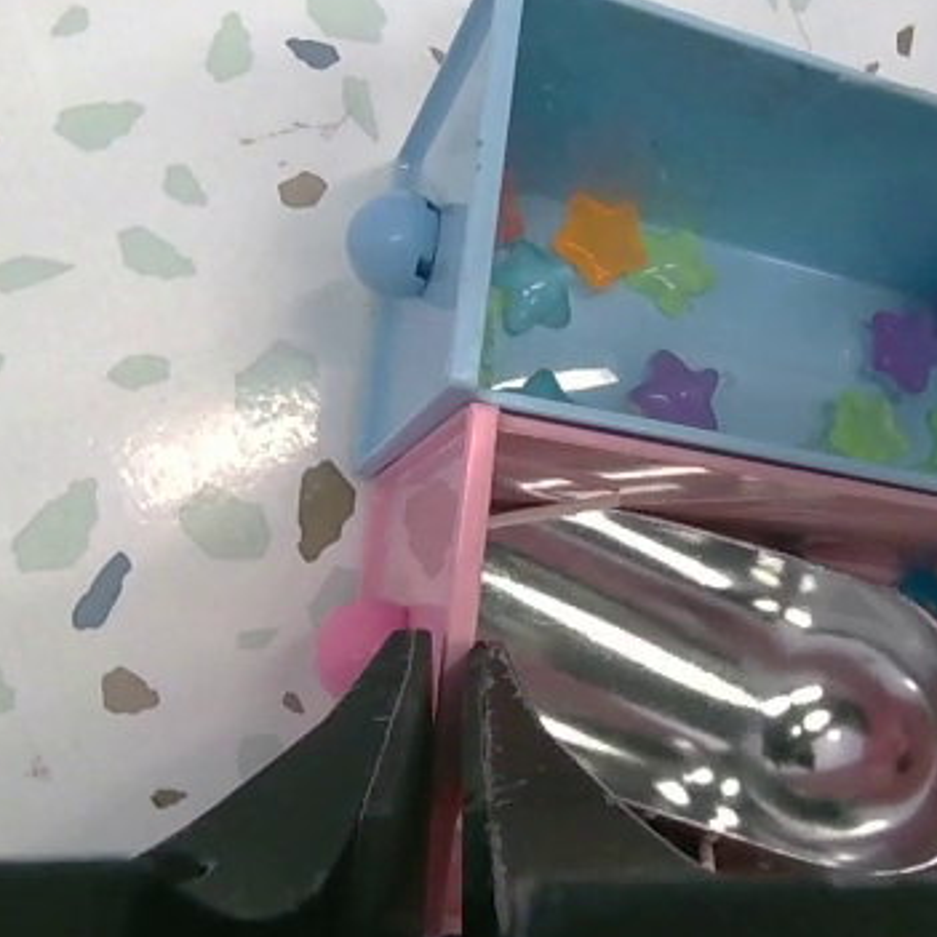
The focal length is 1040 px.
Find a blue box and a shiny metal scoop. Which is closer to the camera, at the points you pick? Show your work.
Blue box: at (839, 196), depth ≈ 22.8 cm
Shiny metal scoop: at (762, 698), depth ≈ 19.6 cm
Depths: 19.6 < 22.8
Answer: shiny metal scoop
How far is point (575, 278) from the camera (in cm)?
23.5
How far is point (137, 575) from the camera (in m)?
0.204
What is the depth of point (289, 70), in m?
0.225
